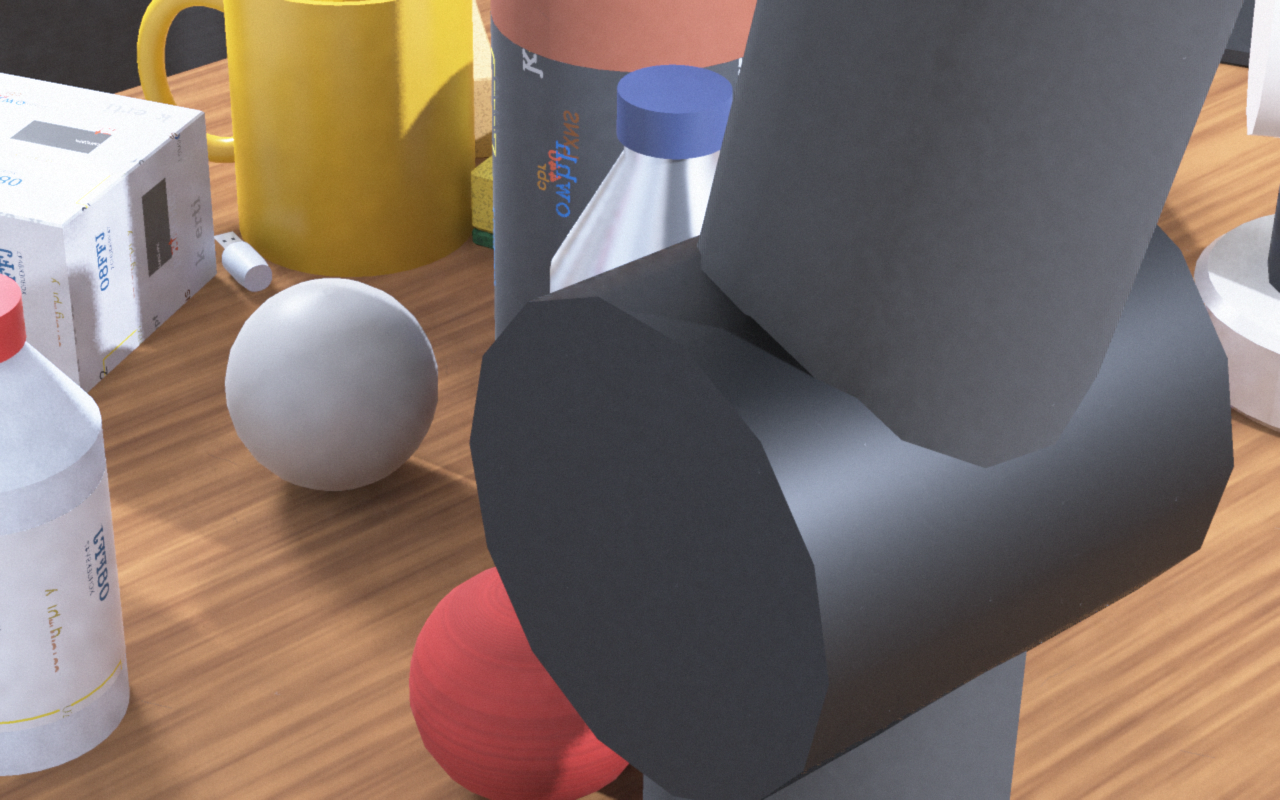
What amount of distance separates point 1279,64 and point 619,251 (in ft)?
0.820

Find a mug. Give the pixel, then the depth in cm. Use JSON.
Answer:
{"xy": [341, 127], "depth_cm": 93.7}

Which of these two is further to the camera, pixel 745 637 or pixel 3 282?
pixel 3 282

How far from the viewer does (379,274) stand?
0.970 m

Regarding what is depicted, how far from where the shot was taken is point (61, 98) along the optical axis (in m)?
0.940

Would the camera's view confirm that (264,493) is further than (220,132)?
No

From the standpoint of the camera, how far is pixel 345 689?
0.761m

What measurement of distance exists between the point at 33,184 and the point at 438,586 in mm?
205

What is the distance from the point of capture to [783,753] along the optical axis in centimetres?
49.6

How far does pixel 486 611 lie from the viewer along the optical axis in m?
0.693

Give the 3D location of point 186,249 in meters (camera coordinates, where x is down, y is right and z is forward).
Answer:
(-0.053, -0.160, 0.942)

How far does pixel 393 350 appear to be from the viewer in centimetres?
81.6

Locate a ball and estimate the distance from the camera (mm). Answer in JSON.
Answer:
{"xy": [332, 384], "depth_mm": 806}

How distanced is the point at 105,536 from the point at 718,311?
11.14 inches

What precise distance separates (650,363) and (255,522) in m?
0.369

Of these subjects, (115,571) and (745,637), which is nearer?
(745,637)

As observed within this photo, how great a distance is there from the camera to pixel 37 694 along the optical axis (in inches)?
28.17

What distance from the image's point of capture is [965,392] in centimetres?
48.0

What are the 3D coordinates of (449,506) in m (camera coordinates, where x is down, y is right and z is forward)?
(0.034, -0.060, 0.842)
